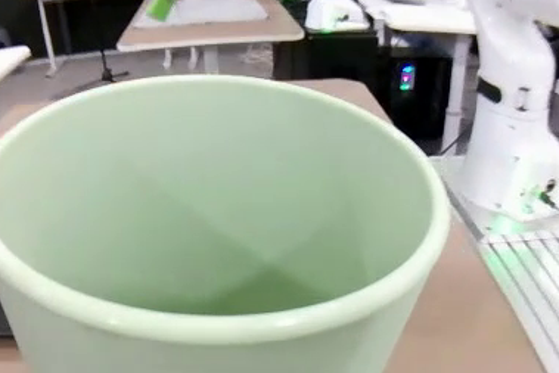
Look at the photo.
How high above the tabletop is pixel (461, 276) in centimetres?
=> 0.0
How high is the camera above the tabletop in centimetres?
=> 27.2
